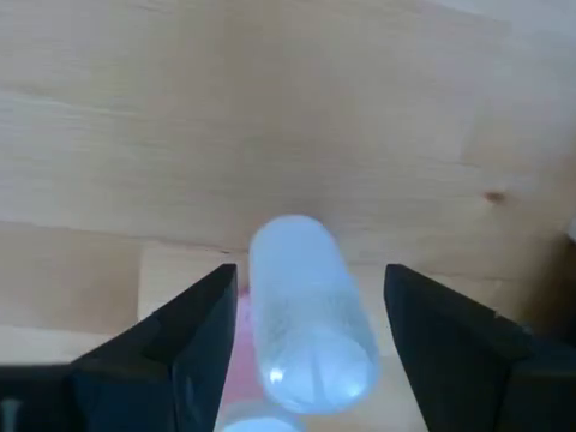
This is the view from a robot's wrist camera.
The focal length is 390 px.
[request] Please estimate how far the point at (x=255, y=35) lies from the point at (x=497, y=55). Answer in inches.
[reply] 3 in.
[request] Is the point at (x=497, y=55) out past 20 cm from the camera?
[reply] No.
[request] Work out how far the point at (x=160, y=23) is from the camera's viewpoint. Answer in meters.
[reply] 0.12 m.
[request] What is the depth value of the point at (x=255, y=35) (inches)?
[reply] 5 in.
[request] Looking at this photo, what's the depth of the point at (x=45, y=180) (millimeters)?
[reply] 132 mm.
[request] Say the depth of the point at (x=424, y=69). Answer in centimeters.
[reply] 13 cm.
